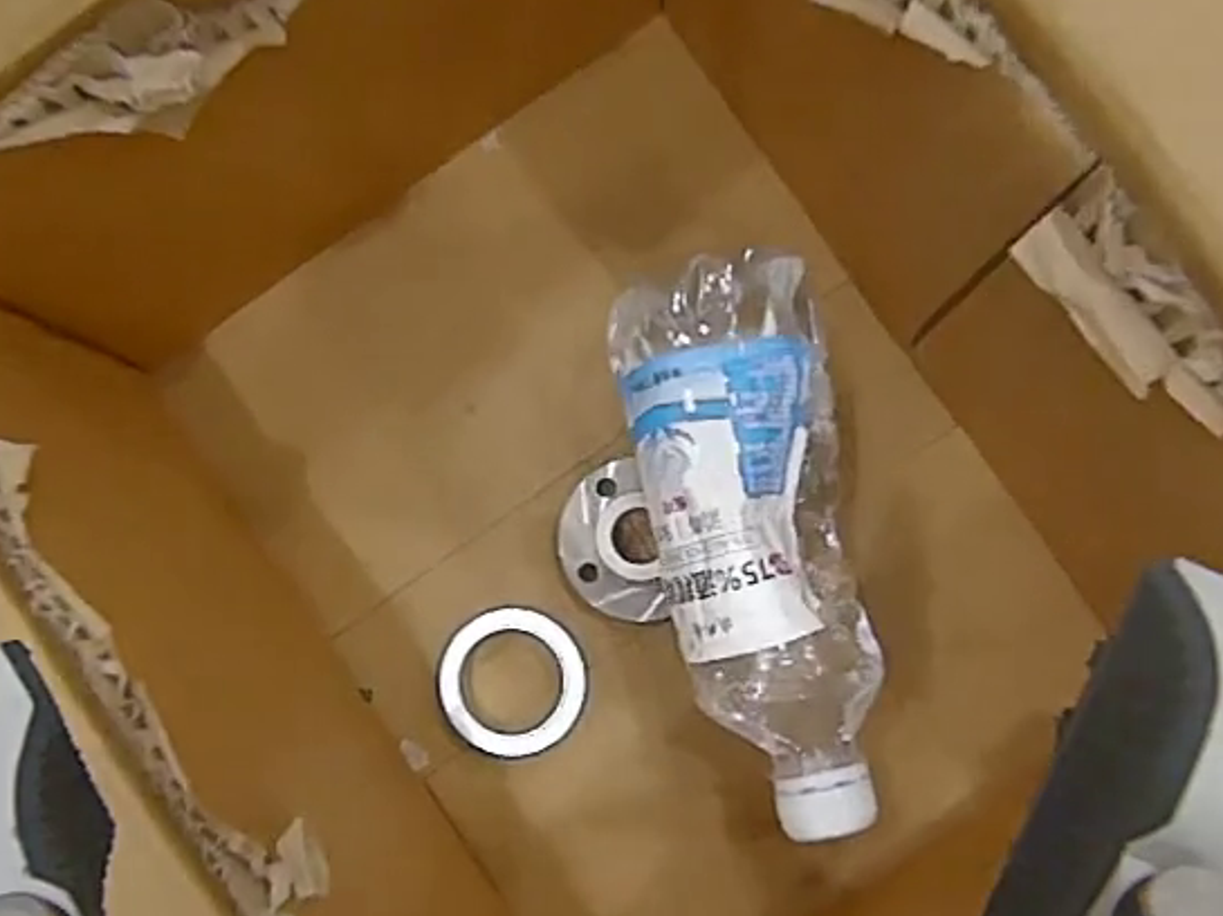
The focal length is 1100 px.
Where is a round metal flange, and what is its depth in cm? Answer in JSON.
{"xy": [607, 542], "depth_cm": 36.7}
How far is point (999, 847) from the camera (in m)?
0.33
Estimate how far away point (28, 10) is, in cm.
22.4
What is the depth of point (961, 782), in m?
0.37
